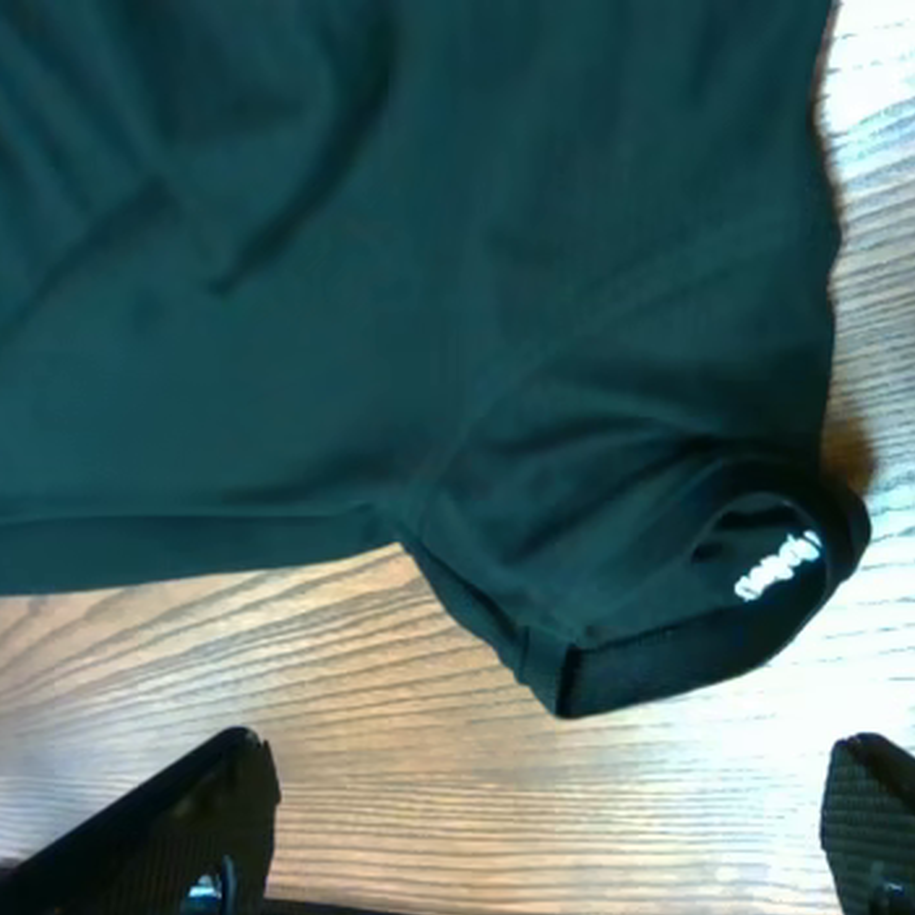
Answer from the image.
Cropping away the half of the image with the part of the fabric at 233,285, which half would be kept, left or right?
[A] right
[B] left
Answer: A
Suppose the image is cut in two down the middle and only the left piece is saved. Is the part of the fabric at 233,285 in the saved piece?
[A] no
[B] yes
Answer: B
